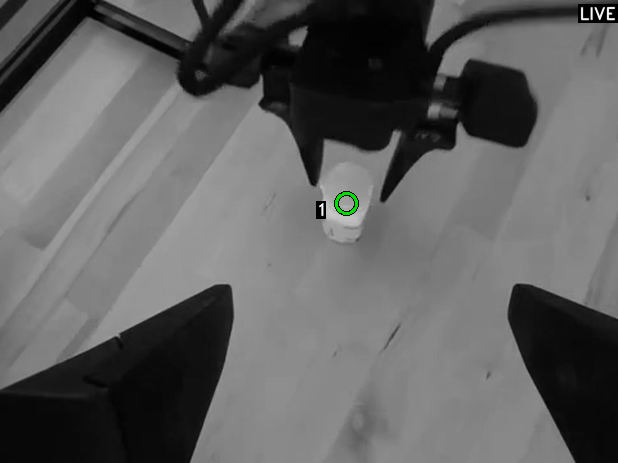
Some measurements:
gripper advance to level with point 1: 216 mm
